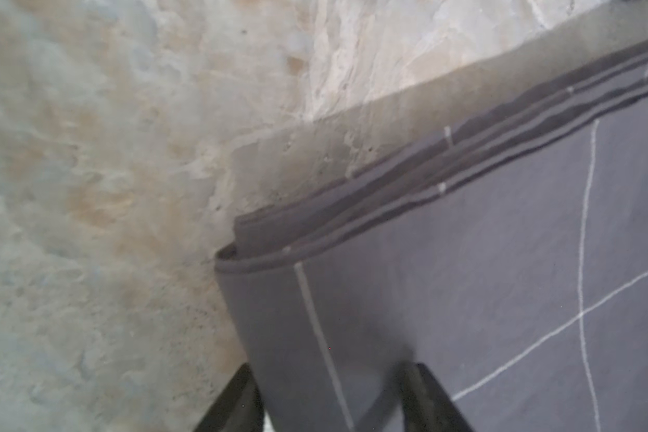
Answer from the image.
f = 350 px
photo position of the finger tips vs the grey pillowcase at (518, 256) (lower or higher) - Lower.
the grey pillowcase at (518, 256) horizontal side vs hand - Right.
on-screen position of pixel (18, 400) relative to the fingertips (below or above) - Below.
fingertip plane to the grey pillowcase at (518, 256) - 2 cm.
